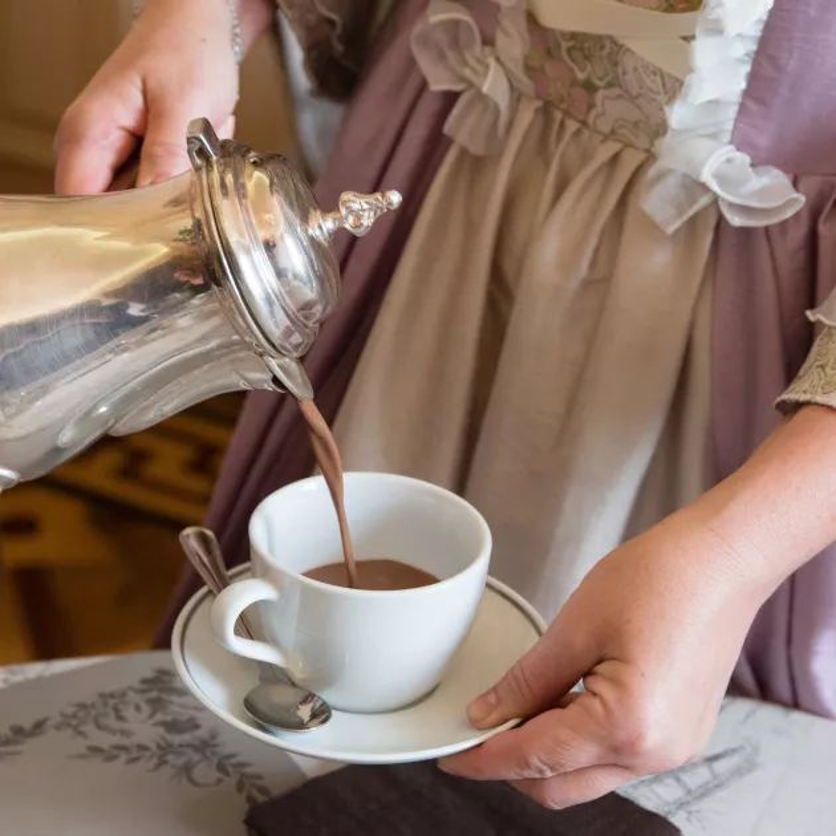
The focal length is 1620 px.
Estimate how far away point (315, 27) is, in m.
0.916
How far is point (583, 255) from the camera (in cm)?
80.5
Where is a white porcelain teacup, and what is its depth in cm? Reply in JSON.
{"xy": [360, 621], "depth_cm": 64.1}
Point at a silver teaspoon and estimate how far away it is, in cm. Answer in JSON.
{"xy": [274, 682], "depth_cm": 67.2}
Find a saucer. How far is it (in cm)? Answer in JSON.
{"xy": [368, 730], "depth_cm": 66.1}
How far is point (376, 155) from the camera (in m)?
0.890
